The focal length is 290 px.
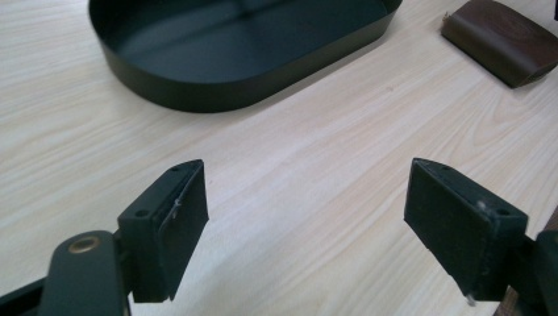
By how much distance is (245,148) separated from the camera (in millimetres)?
192

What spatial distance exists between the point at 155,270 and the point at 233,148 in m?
0.128

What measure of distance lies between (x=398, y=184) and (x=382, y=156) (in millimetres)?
24

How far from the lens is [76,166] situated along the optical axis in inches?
6.50

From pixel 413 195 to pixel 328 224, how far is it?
0.087m

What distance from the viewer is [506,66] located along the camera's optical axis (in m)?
0.271

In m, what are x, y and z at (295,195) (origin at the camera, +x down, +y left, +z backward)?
(0.023, -0.010, -0.180)

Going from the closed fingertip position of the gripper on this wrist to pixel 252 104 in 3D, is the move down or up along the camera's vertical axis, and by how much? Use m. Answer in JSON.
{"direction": "up", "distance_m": 0.047}

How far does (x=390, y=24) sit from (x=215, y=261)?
0.952 feet

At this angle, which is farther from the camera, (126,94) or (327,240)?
(126,94)

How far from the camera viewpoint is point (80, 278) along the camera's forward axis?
0.054m

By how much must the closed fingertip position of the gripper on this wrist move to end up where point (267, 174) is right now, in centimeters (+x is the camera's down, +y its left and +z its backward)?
(0.3, 1.7, -7.1)

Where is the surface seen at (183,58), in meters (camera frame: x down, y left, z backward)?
(-0.078, 0.074, -0.222)

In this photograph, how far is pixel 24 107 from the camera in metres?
0.178

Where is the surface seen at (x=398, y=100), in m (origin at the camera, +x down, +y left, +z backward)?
(-0.049, -0.101, -0.242)

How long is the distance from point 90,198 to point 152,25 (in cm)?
15.2

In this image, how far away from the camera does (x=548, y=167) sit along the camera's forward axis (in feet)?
0.759

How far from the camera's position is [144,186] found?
0.545ft

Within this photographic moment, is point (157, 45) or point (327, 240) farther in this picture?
point (157, 45)

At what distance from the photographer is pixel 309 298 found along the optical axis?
15.1 centimetres

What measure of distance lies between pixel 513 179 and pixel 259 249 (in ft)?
0.668

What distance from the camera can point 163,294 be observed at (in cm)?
6.8

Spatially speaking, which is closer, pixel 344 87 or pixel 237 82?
pixel 237 82

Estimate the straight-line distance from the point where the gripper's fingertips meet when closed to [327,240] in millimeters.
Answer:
71

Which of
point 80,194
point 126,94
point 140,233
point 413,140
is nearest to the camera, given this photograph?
point 140,233

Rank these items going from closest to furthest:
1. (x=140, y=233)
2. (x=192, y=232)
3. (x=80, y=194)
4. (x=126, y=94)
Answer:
(x=140, y=233), (x=192, y=232), (x=80, y=194), (x=126, y=94)

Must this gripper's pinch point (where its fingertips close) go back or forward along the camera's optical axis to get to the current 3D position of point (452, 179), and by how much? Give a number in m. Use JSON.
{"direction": "back", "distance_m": 0.032}
